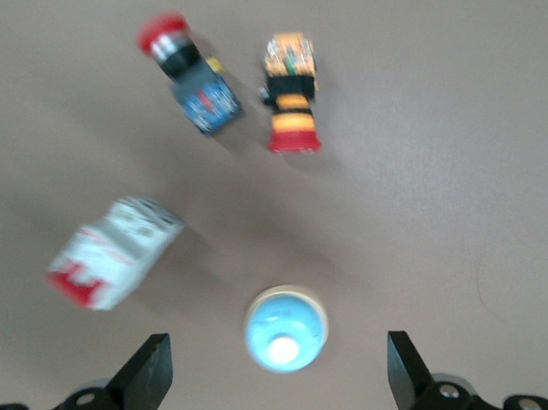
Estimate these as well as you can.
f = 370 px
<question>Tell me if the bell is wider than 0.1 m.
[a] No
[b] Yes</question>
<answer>a</answer>
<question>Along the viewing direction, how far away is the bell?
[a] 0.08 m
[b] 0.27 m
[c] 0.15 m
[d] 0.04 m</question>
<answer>b</answer>
